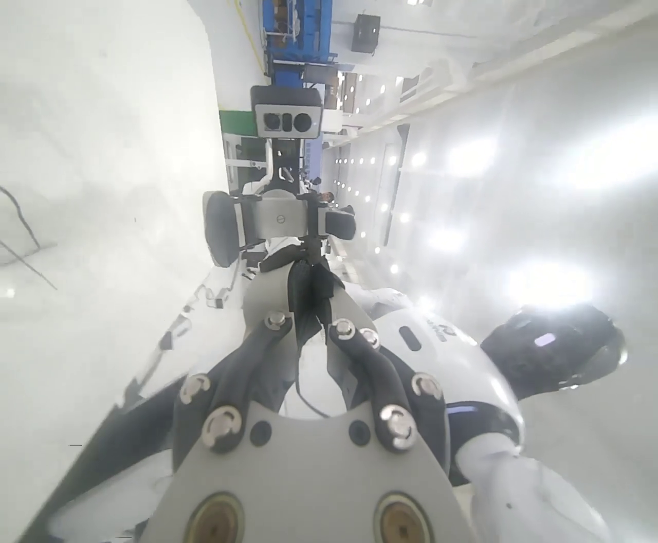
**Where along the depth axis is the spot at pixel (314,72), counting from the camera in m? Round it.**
4.8 metres.

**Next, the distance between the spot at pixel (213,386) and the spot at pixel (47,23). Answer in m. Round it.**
0.4 metres or so.

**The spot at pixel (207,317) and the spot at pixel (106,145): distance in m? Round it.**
Estimated: 2.1 metres.

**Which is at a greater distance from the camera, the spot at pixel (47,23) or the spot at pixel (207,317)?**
The spot at pixel (207,317) is more distant.

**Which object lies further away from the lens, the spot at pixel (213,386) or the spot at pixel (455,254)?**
The spot at pixel (455,254) is the more distant one.

